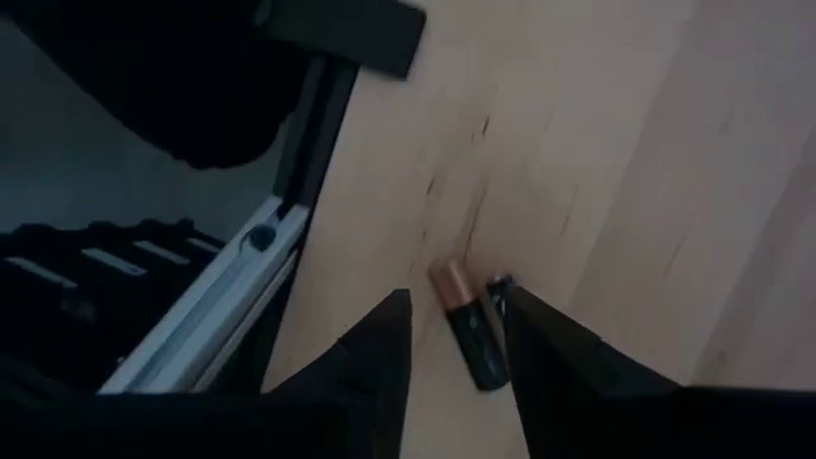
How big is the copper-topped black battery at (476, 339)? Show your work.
Physical size ≈ 5.0 cm
Edges: (443, 260), (497, 388)
Size in pixels = √((497 - 443)² + (388 - 260)²) = 139 px
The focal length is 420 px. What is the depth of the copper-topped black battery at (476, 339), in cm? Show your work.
Distance from the camera = focal length × physical size / size in pixels = 420 × 5.0 / 139 = 15.1 cm
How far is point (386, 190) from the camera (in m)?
0.158
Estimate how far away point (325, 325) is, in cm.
16.8
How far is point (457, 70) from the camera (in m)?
0.148
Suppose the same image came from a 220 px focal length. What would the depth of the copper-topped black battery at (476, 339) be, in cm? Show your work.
Distance from the camera = focal length × physical size / size in pixels = 220 × 5.0 / 139 = 7.9 cm
